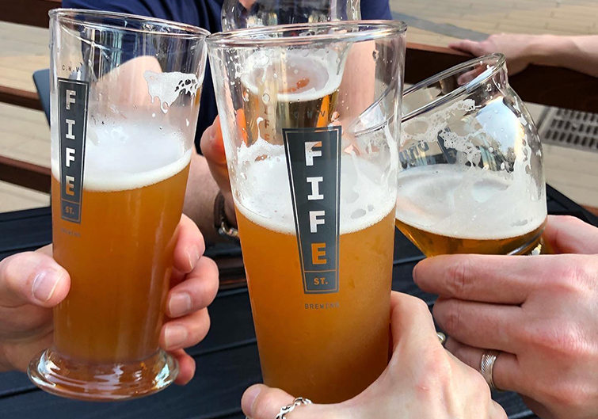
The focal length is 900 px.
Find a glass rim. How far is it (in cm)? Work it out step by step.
Position in the image: (336, 36)
Edge pixels: (206, 40), (405, 28)
Span in the image = sqrt((405 - 206)^2 + (40 - 28)^2) = 199 px
Actual span ≈ 8.0 cm
Distance from the camera = focal length * actual span / span in the image = 900 * 8.0 / 199 = 36.2 cm
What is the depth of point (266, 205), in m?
0.373
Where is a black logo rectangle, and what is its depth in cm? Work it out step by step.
Position in the image: (316, 203)
Edge pixels: (311, 128), (321, 293)
Span in the image = sqrt((321 - 311)^2 + (293 - 128)^2) = 165 px
Actual span ≈ 6.5 cm
Distance from the camera = focal length * actual span / span in the image = 900 * 6.5 / 165 = 35.5 cm
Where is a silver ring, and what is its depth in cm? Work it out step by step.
Position in the image: (489, 367)
Edge pixels: (489, 349), (490, 389)
Span in the image = sqrt((490 - 489)^2 + (389 - 349)^2) = 40 px
Actual span ≈ 2.0 cm
Distance from the camera = focal length * actual span / span in the image = 900 * 2.0 / 40 = 45.0 cm
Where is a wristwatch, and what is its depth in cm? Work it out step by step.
Position in the image: (223, 220)
Edge pixels: (216, 195), (231, 240)
Span in the image = sqrt((231 - 216)^2 + (240 - 195)^2) = 47 px
Actual span ≈ 3.9 cm
Distance from the camera = focal length * actual span / span in the image = 900 * 3.9 / 47 = 74.7 cm
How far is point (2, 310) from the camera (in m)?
0.509
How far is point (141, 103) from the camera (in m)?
0.428
